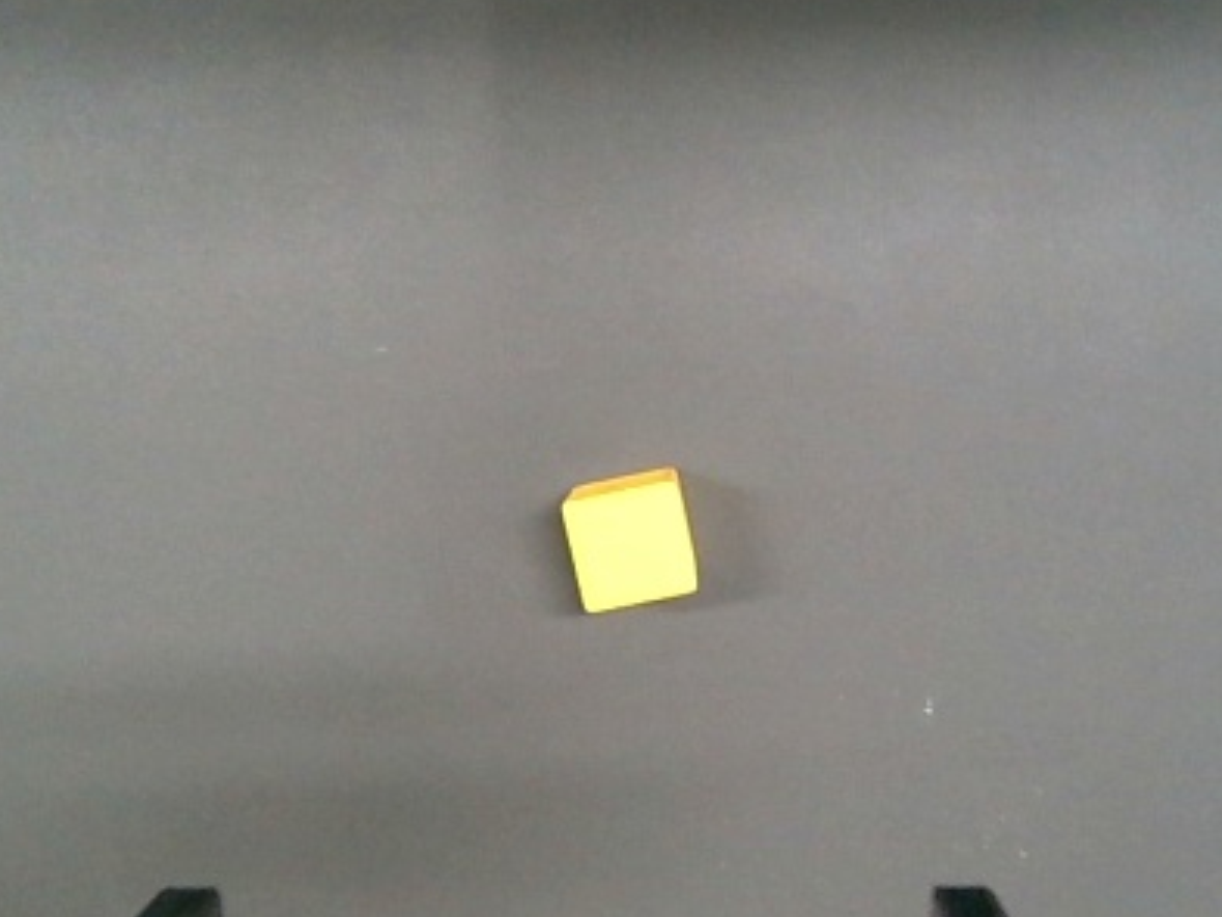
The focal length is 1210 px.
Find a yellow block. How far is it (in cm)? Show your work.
Location: (629, 523)
Endpoints: (618, 480), (642, 602)
Size in the image = sqrt((642 - 618)^2 + (602 - 480)^2) = 124 px
Real size ≈ 5.4 cm
Distance from the camera = focal length * real size / size in the image = 1210 * 5.4 / 124 = 52.7 cm
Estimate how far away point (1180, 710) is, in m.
0.573
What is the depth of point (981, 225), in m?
0.545
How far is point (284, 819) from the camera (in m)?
0.598
